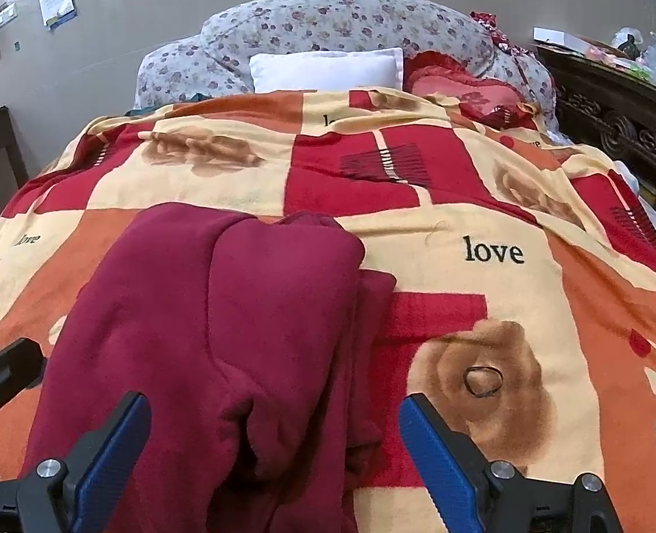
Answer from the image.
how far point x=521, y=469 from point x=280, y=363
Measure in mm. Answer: 157
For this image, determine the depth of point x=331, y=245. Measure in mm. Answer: 210
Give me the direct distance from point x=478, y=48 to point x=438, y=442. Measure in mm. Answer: 1144
